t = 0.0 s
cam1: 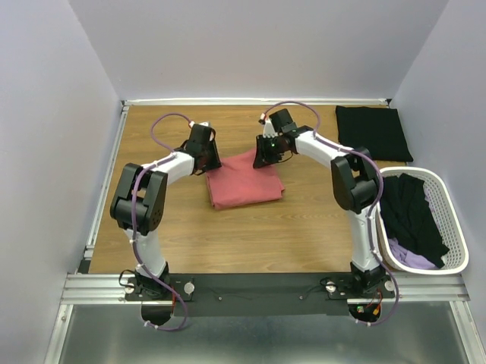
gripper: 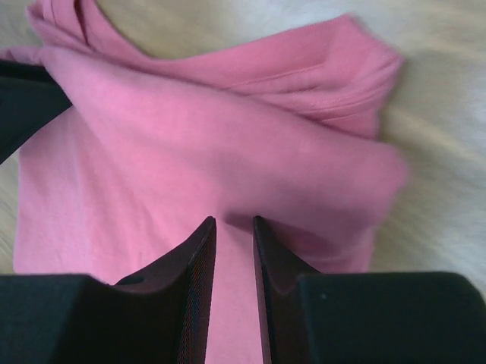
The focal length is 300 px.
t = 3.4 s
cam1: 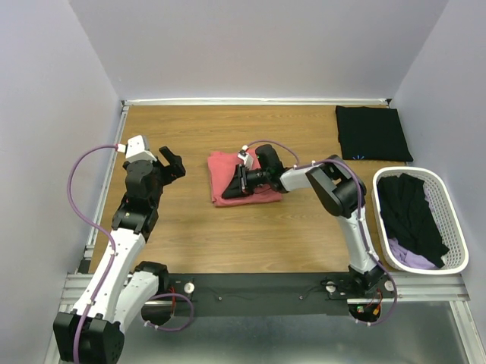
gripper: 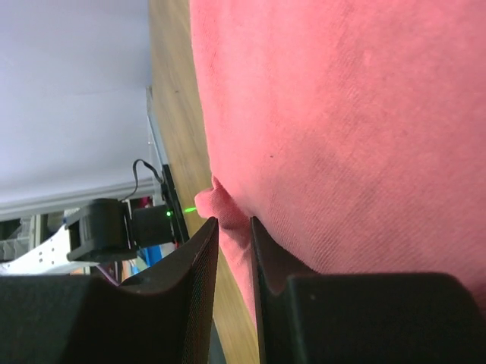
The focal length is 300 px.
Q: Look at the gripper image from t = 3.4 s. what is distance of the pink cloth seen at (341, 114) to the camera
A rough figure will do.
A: I'd estimate 0.09 m.
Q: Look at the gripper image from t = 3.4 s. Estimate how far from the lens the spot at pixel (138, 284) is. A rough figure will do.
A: About 0.07 m.
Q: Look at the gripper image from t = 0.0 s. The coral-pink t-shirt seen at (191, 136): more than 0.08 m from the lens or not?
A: yes
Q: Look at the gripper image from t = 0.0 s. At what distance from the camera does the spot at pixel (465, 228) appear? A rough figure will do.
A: Looks like 0.13 m.
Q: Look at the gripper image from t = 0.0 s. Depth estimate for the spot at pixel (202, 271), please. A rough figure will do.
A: The spot at pixel (202, 271) sits about 0.11 m away.
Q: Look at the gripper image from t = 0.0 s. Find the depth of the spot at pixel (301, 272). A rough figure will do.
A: That's 0.08 m.
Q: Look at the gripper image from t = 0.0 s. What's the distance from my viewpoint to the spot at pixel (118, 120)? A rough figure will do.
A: 0.17 m or so.
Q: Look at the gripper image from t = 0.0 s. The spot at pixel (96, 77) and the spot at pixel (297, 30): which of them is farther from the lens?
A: The spot at pixel (96, 77) is further.
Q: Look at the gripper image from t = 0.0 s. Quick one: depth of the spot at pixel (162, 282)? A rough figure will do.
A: It's roughly 0.07 m from the lens.
